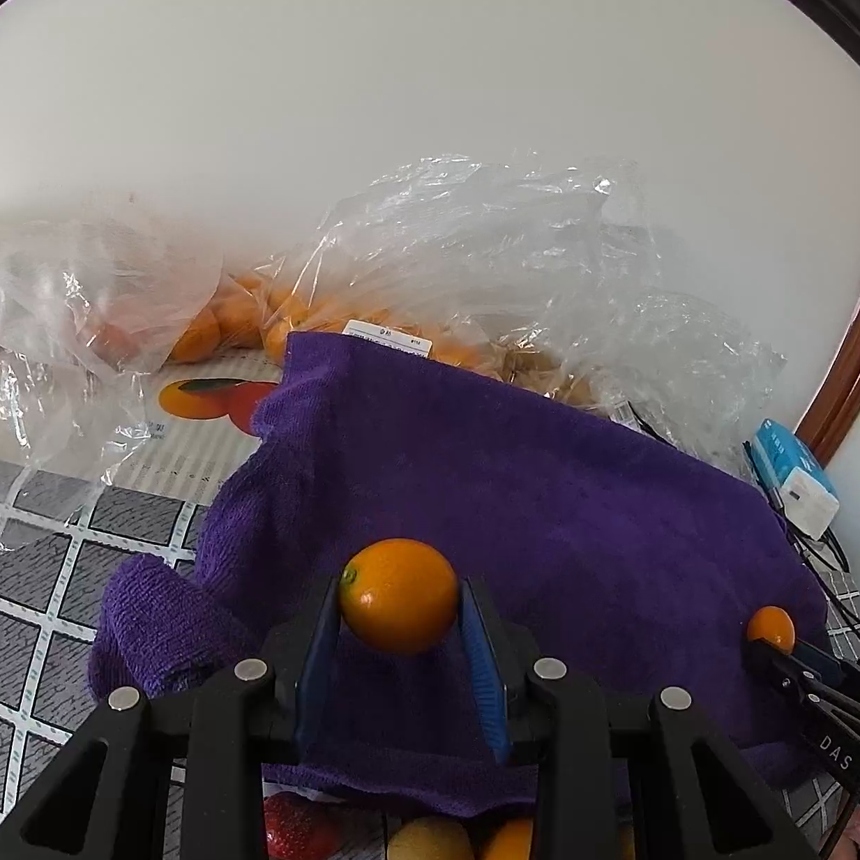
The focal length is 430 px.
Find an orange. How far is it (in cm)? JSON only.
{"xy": [399, 591], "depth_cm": 10.6}
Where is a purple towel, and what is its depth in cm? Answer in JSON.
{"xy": [635, 559], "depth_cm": 20.5}
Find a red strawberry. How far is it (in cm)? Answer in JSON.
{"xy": [302, 830], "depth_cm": 8.0}
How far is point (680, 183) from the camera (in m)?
0.253
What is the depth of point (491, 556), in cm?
18.4
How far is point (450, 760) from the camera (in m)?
0.089
